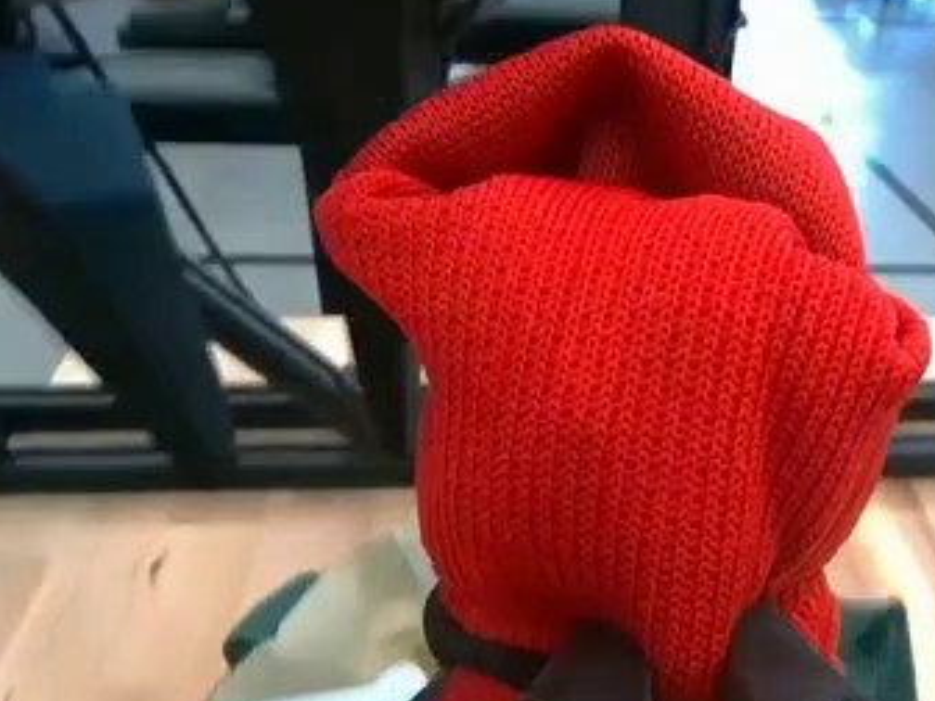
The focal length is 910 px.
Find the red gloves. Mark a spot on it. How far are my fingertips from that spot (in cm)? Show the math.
Where the fingertips would meet: pixel (656, 623), depth ≈ 10.9 cm
Red gloves: pixel (646, 563), depth ≈ 8.9 cm
Forward = object depth - fingertip depth = 8.9 - 10.9 = -2.0 cm
Right of the fingertips ≈ -0.3 cm
Down from the fingertips ≈ -0.9 cm
Straight-line distance = sqrt(forward^2 + right^2 + down^2) = sqrt((-2.0)^2 + (-0.3)^2 + (-0.9)^2) = 2.2 cm
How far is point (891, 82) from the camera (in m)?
4.267
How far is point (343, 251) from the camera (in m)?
0.099
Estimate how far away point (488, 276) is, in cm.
9.0
